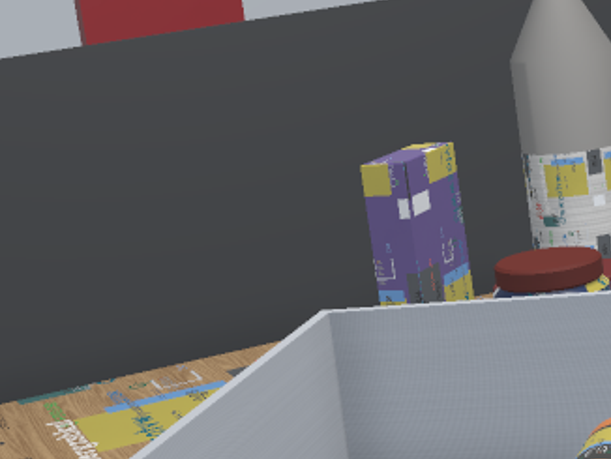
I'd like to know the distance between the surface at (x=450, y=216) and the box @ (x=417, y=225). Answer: 0.06 m
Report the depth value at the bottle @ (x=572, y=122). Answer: 1.36 m
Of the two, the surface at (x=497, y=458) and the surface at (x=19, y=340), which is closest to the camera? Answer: the surface at (x=497, y=458)
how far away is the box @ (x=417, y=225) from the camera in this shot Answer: 1.31 m
